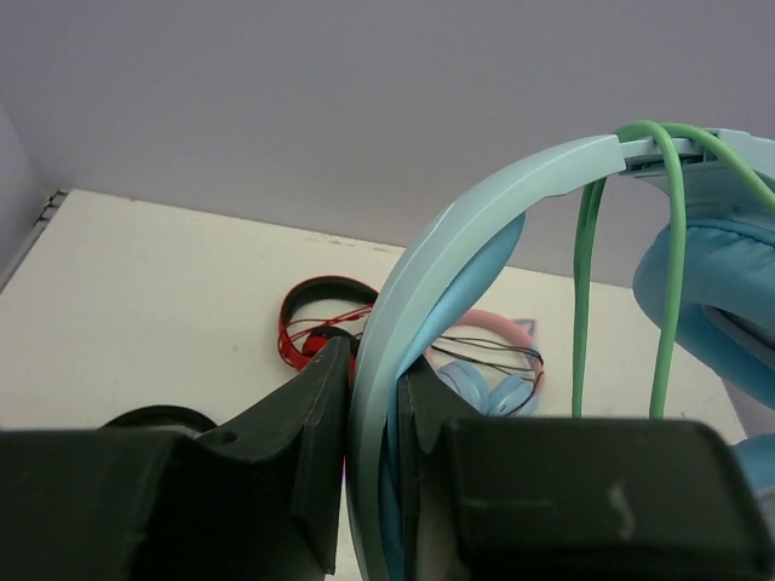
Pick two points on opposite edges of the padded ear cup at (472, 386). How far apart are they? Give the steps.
True size ≈ 6.8 cm
Opposite edges: (447, 363), (487, 400)
Apparent size = sqrt((487 - 447)^2 + (400 - 363)^2) = 54 px
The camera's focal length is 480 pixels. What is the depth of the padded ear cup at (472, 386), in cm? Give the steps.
Distance = focal length * true size / apparent size = 480 * 6.8 / 54 = 60.4 cm
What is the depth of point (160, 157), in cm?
68.5
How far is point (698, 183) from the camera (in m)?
0.141
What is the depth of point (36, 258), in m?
0.639
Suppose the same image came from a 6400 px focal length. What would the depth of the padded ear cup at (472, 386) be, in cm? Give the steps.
Distance = focal length * true size / apparent size = 6400 * 6.8 / 54 = 805.9 cm
